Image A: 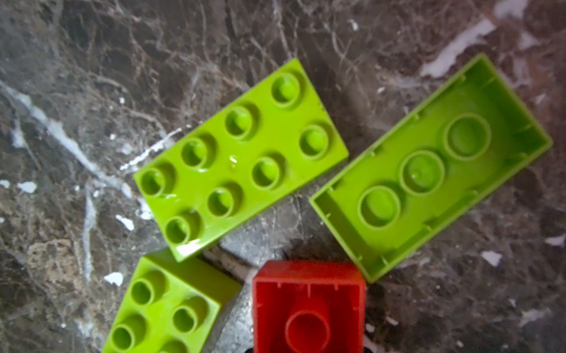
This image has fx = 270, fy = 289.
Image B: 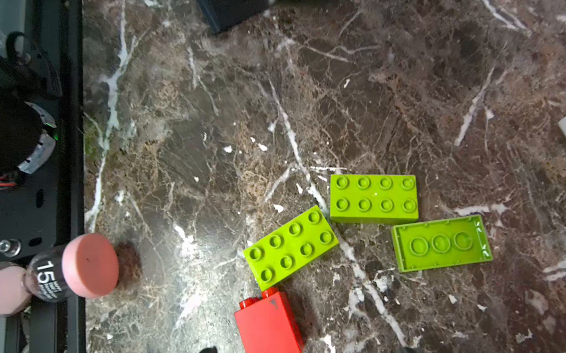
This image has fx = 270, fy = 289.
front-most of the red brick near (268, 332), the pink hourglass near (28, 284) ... red brick
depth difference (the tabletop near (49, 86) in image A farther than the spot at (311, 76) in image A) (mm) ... 24
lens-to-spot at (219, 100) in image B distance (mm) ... 267
